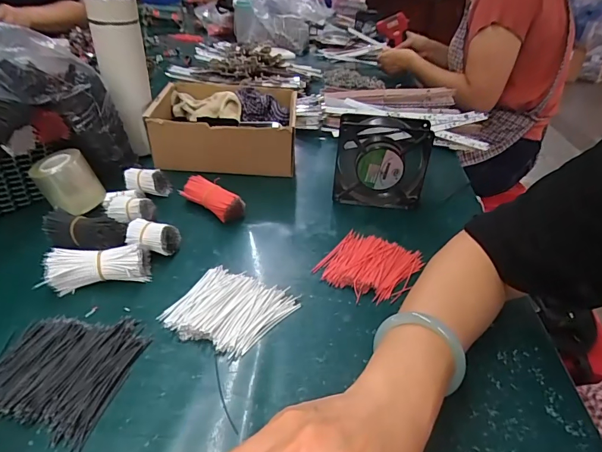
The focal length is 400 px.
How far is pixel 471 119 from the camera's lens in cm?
75.3

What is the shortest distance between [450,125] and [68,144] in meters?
0.632

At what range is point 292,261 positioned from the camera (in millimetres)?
456

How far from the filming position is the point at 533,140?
107.7cm

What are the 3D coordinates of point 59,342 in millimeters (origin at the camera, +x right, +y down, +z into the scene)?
(-205, 99, 338)

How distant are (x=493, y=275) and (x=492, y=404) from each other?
0.349 ft

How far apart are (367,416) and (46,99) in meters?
0.468

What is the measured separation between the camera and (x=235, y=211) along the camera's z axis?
1.643 feet

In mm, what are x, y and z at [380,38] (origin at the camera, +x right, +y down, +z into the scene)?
(255, -601, 1280)

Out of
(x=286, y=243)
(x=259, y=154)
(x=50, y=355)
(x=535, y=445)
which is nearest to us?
(x=535, y=445)

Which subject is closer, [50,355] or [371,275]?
[50,355]

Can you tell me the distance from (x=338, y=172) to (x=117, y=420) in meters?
0.380

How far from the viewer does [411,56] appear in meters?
1.074

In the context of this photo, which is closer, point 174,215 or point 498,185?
point 174,215

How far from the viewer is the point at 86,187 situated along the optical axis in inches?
19.23

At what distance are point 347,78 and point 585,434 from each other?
0.994 meters

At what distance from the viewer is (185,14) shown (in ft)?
4.976

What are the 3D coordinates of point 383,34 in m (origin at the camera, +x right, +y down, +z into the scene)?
(0.261, -0.602, 1.254)

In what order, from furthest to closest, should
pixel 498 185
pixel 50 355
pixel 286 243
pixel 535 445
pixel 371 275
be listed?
pixel 498 185 → pixel 286 243 → pixel 371 275 → pixel 50 355 → pixel 535 445

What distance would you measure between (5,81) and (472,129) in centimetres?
71.2

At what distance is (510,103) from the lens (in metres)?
1.004

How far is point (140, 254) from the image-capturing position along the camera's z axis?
40.7 centimetres

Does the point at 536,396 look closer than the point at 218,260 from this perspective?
Yes
